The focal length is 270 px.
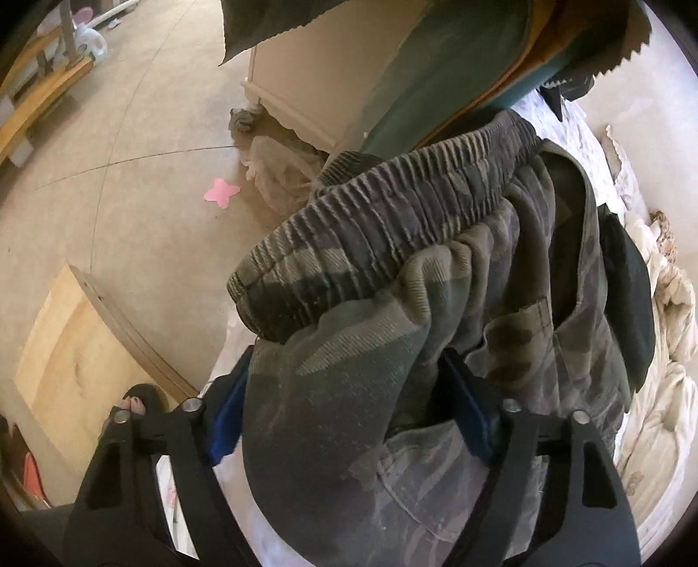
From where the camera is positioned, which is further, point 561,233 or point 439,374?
point 561,233

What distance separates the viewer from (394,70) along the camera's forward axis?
0.465 feet

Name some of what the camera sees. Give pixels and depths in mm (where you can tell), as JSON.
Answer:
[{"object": "white cabinet", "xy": [314, 79], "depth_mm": 369}, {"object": "wooden board", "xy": [74, 358]}, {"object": "floor", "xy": [131, 153]}]

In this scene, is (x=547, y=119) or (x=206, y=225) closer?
(x=547, y=119)

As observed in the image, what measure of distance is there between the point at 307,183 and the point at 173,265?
13.19 inches

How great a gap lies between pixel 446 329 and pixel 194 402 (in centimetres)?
8.3

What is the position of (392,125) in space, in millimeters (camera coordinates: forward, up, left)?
(166, 110, -30)

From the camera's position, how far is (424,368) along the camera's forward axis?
3.21 inches

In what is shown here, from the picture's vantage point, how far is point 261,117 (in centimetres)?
56.9

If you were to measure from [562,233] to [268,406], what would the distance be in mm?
178

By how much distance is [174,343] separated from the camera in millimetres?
453

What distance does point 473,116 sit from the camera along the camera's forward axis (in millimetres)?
126

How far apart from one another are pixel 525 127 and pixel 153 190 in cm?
69.0

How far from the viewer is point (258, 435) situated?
0.220 feet

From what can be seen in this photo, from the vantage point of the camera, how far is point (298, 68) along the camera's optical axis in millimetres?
363

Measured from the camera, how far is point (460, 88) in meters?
0.115

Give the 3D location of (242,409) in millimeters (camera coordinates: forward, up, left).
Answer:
(77, -44, 36)

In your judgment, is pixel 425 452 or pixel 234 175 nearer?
pixel 425 452
